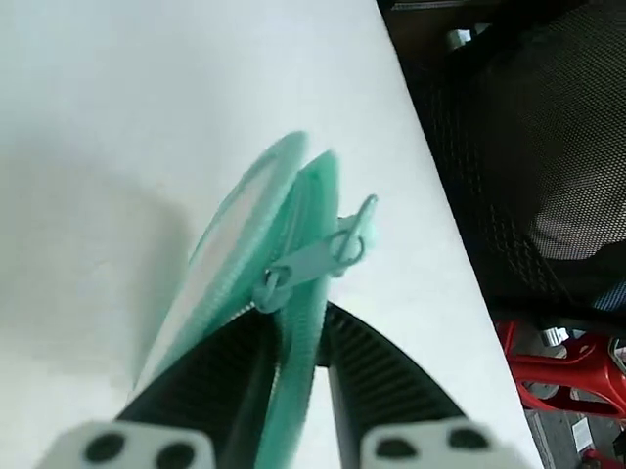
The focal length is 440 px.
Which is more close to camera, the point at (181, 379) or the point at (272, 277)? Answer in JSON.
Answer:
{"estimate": "point at (181, 379)"}
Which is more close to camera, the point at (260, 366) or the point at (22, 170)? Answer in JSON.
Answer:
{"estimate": "point at (260, 366)"}
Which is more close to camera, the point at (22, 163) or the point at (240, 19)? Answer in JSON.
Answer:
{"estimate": "point at (22, 163)"}
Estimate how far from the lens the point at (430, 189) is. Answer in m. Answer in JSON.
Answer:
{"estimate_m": 0.461}
